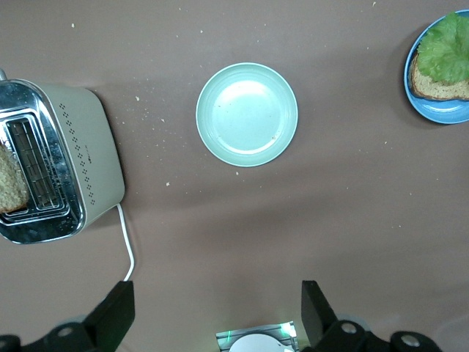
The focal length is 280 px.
Query: To move the toaster toward the frame edge it is already nearest, should the wrist yaw right or left?
Result: Right.
Query: Counting pixel columns from the left edge, does the toaster come before the middle column?
Result: Yes.
